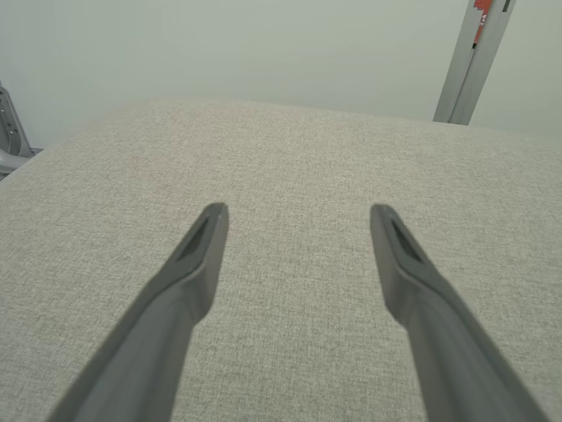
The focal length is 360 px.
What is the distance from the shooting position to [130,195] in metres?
0.28

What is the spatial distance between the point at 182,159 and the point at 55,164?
121 mm

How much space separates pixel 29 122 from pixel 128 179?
71.7 centimetres

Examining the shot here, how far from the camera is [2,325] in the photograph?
0.641 ft

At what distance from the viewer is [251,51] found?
65.9 cm

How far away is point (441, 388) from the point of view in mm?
63

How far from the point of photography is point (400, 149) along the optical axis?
0.35 meters

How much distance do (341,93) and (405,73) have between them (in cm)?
12.4

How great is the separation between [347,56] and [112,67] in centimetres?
47.4

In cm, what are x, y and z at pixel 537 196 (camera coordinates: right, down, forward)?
(22.3, -1.3, 29.6)

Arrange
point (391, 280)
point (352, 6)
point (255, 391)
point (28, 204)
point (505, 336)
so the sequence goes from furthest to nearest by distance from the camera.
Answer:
point (352, 6)
point (28, 204)
point (505, 336)
point (255, 391)
point (391, 280)

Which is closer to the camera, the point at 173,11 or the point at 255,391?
the point at 255,391

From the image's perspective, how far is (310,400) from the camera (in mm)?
172

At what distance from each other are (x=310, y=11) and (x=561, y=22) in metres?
0.43

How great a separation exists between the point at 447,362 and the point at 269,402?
0.13 metres

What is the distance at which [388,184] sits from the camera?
0.30 m

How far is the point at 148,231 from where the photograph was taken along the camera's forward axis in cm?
25.2

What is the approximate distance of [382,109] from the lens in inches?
27.49

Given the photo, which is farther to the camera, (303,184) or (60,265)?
(303,184)

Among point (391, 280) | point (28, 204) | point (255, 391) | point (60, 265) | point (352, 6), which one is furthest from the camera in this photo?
point (352, 6)

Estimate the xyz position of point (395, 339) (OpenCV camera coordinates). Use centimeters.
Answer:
(6.3, 7.1, 19.5)

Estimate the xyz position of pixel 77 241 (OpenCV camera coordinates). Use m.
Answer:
(-0.139, 0.021, 0.245)
